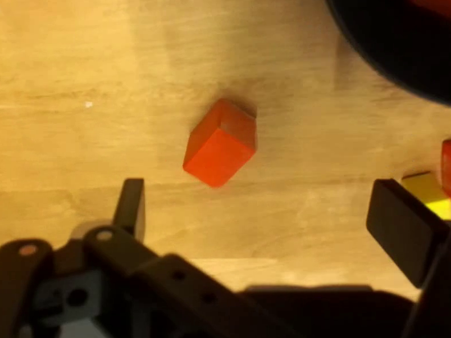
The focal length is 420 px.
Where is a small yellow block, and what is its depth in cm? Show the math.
Location: (421, 184)
Edges: (413, 175), (450, 208)
Size in pixels = √((450 − 413)² + (208 − 175)²) = 50 px
True size ≈ 2.9 cm
Depth = focal length × true size / size in pixels = 420 × 2.9 / 50 = 24.4 cm
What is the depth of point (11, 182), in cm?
31.5
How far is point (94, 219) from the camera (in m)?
0.326
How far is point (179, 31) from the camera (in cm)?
23.6
